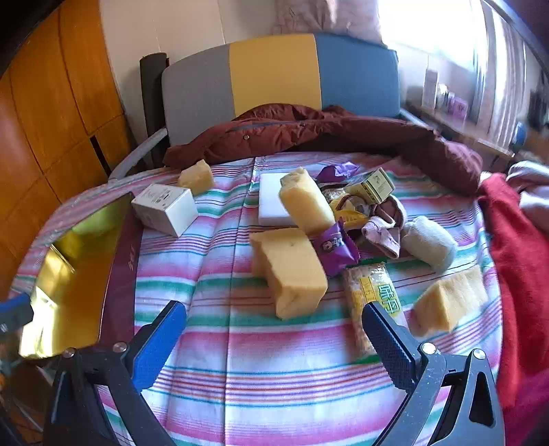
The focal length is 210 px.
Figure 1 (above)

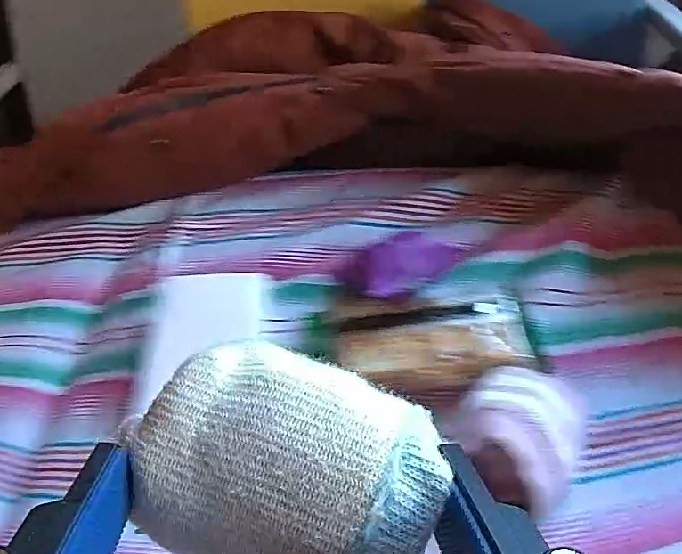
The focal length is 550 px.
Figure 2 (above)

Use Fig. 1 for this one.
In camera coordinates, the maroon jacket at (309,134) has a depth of 38.1 centimetres.
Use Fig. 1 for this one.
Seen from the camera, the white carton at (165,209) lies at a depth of 24.3 centimetres.
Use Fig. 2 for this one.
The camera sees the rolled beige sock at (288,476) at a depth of 10.2 centimetres.
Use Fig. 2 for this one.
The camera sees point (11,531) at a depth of 20.7 centimetres.
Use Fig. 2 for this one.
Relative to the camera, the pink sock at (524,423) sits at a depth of 18.5 centimetres.
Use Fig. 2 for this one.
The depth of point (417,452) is 10.5 centimetres.
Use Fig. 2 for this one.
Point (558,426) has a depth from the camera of 19.1 centimetres.
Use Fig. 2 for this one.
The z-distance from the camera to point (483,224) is 33.1 centimetres.
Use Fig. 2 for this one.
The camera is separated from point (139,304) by 30.7 centimetres.
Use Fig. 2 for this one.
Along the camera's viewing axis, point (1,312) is 31.8 centimetres out.
